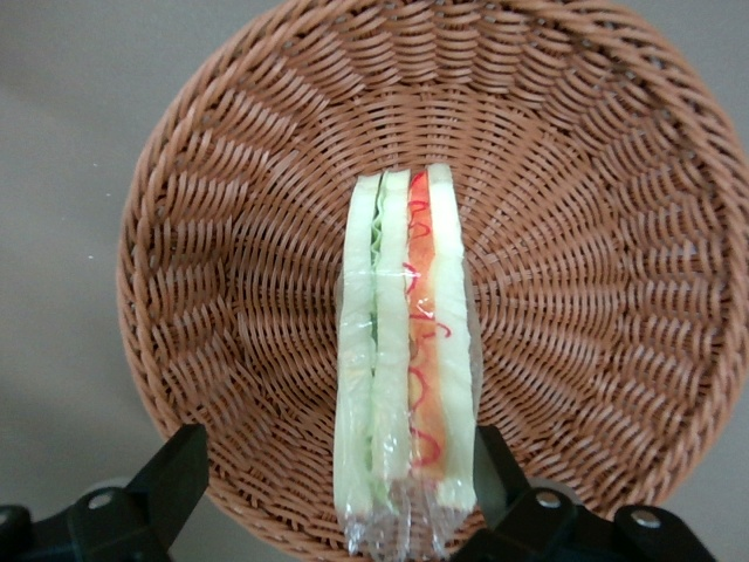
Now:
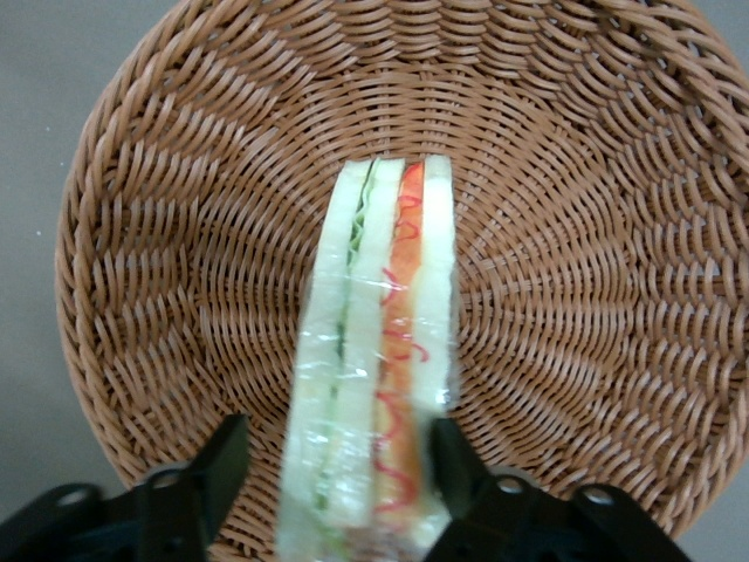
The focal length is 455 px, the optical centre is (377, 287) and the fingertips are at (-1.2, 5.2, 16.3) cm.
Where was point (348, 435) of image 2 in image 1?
[387, 404]
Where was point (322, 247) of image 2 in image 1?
[347, 251]
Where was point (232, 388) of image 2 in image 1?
[269, 384]
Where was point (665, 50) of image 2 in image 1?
[631, 66]
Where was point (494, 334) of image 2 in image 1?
[501, 320]
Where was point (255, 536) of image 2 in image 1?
[301, 513]
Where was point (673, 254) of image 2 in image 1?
[655, 238]
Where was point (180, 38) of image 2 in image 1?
[217, 83]
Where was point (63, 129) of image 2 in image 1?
[108, 164]
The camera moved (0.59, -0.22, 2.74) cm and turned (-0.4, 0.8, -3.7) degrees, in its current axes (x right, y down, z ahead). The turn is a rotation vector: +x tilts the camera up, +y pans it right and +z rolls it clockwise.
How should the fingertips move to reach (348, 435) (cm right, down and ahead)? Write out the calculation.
Match in image 1: (387, 404)
Lens distortion: small
Without the rotation = (387, 404) rotated by (0.4, -0.8, 3.7) degrees = (373, 401)
Shift in y = 401 - 435 = -34 px
Pixels from centre = 401 - 287 = 114 px
Depth = (focal length * move down - pixels from centre * move ahead) / shift = (455 * (-0.22) - 114 * 2.74) / (-34) = (-100.1 - 312.36) / (-34) = -412.46 / (-34) = 12.1 cm
Right of the camera = (x - centre x) * depth / focal length = (348 - 377) * 12.1 / 455 = -0.8 cm
Down from the camera = (y - centre y) * depth / focal length = (435 - 287) * 12.1 / 455 = 3.9 cm
Offset = (right, down, depth) - fingertips = (-0.8, 3.9, 12.1) - (-1.2, 5.2, 16.3) = (0.4, -1.3, -4.2) cm
Would the fingertips close on that exact spot? no
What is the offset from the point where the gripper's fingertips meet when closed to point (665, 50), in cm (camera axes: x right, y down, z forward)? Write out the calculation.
Match in image 1: (631, 66)
Lens distortion: small
Without the rotation = (631, 66) rotated by (0.4, -0.8, 3.7) degrees = (637, 80)
Shift in y = 80 - 50 = 30 px
Pixels from centre = 80 - 287 = -207 px
Depth = (focal length * move down - pixels from centre * move ahead) / shift = (455 * (-0.22) - (-207) * 2.74) / 30 = (-100.1 - (-567.18)) / 30 = 467.08 / 30 = 15.6 cm
Right of the camera = (x - centre x) * depth / focal length = (665 - 377) * 15.6 / 455 = 9.9 cm
Down from the camera = (y - centre y) * depth / focal length = (50 - 287) * 15.6 / 455 = -8.1 cm
Offset = (right, down, depth) - fingertips = (9.9, -8.1, 15.6) - (-1.2, 5.2, 16.3) = (11.1, -13.3, -0.7) cm
Would the fingertips close on that exact spot? no
